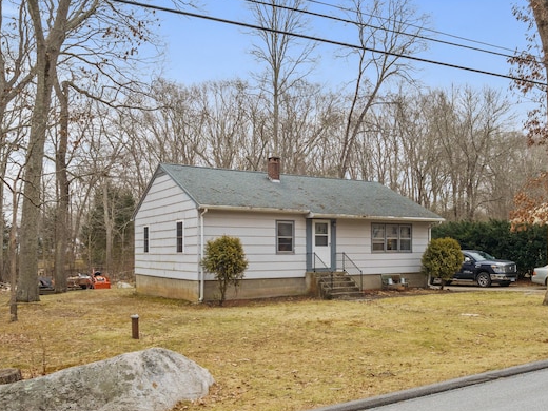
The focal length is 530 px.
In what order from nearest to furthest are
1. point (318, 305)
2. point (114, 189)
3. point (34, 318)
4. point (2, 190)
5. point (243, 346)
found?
point (243, 346)
point (34, 318)
point (318, 305)
point (2, 190)
point (114, 189)

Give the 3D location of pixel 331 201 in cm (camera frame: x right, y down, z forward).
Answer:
(222, -14, 2066)

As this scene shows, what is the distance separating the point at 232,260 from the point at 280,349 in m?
7.09

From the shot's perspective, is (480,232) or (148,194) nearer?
(148,194)

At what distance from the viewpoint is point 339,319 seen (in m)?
12.8

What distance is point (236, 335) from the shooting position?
10827 mm

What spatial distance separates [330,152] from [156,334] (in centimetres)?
3152

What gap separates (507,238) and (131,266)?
26.9 m

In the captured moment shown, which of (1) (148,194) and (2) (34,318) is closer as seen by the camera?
(2) (34,318)

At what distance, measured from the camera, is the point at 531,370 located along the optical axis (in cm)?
777

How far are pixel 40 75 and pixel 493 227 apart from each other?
22.6m

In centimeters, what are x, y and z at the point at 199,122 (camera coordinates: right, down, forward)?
(-540, -600, 3886)

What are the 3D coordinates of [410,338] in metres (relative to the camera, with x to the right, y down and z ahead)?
(2.66, 2.60, 10.39)

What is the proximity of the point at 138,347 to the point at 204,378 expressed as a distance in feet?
10.8

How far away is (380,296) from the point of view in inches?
746

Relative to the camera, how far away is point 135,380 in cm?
589

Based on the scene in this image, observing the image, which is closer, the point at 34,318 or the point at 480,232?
the point at 34,318

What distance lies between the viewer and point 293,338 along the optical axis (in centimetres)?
1043

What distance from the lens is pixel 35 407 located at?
5383 mm

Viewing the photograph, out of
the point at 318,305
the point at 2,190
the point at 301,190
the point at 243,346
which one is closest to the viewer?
the point at 243,346

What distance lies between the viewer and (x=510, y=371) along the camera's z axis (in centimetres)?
759

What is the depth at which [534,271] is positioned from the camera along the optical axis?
24.2 metres

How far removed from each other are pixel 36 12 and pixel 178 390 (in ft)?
49.9
